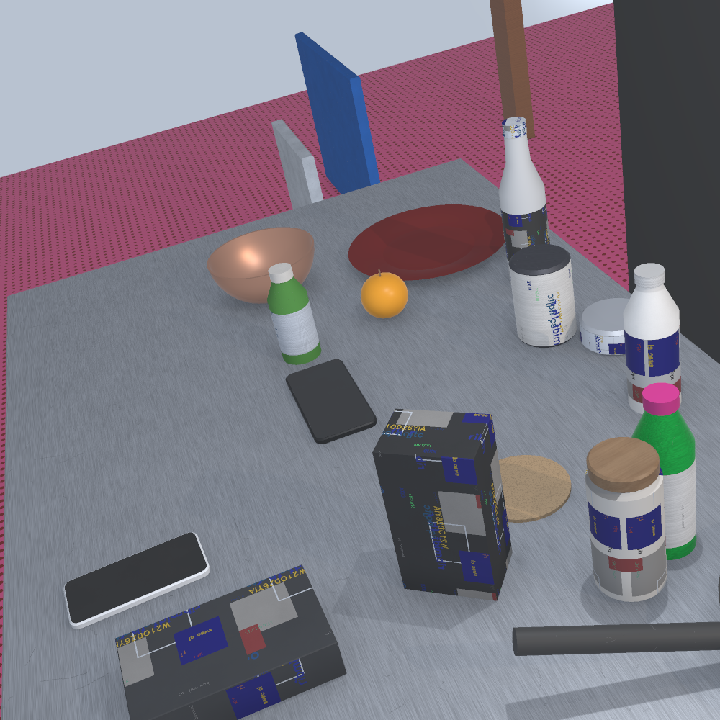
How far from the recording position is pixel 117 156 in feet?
17.070

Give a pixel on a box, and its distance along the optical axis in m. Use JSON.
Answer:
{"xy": [231, 654], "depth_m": 0.860}

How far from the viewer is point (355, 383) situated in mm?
1239

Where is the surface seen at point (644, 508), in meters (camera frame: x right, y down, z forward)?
(0.232, 0.121, 0.814)

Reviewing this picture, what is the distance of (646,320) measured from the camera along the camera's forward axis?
3.365 ft

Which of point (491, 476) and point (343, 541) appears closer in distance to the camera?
point (491, 476)

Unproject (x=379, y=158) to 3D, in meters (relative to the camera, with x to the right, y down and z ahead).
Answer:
(0.089, -0.906, 4.475)

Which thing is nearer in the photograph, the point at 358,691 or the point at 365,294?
the point at 358,691

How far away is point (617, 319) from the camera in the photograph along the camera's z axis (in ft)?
3.925

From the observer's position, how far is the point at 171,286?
1587 mm

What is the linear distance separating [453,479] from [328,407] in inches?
15.22

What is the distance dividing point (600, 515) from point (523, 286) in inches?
16.76

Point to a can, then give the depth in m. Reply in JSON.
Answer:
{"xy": [543, 295], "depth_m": 1.193}

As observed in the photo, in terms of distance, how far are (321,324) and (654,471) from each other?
2.202ft

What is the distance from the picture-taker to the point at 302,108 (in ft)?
17.350

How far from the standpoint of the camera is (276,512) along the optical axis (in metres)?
1.072

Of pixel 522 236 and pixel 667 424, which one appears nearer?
pixel 667 424

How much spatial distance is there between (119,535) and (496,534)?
0.433 metres

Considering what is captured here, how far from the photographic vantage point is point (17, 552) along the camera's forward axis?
1099 mm
